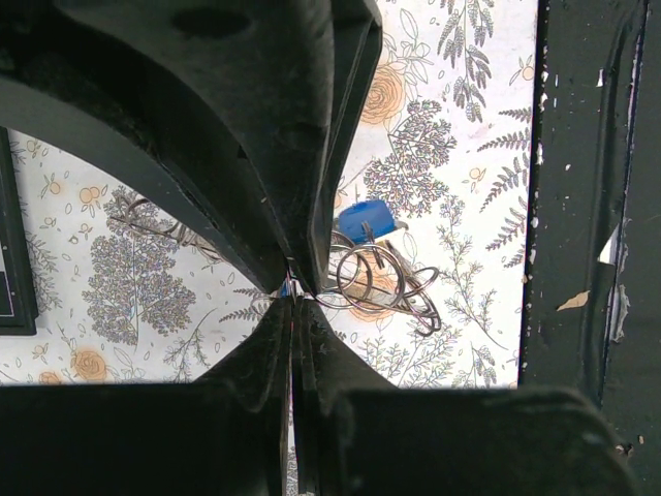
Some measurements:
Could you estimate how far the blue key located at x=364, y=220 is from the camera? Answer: Approximately 32.6cm.
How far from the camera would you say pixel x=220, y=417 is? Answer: Approximately 3.5cm.
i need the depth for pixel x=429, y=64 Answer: Approximately 30.4cm.
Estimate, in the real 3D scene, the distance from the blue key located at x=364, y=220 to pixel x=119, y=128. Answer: Approximately 26.2cm.
